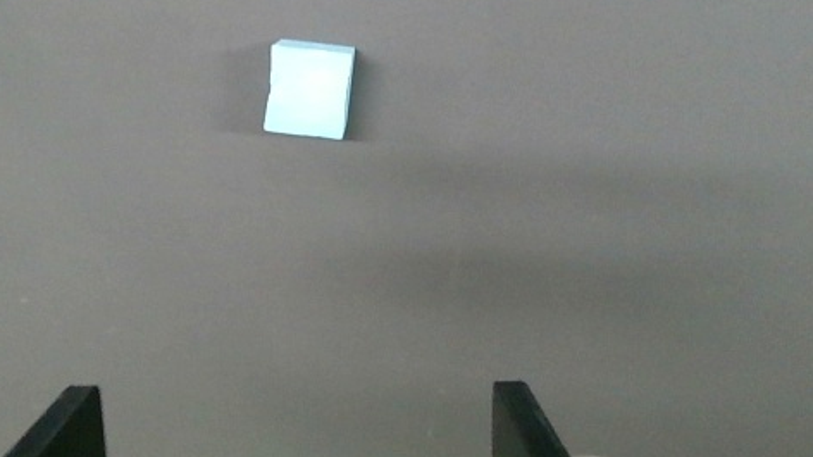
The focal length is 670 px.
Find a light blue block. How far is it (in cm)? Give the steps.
Pixel: (312, 73)
Edges: (304, 134), (314, 43)
Span in the image = √((314 - 304)² + (134 - 43)²) = 92 px
Actual span ≈ 6.4 cm
Depth = focal length × actual span / span in the image = 670 × 6.4 / 92 = 46.6 cm
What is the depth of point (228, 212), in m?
0.57
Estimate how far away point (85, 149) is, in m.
0.56
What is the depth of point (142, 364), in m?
0.61
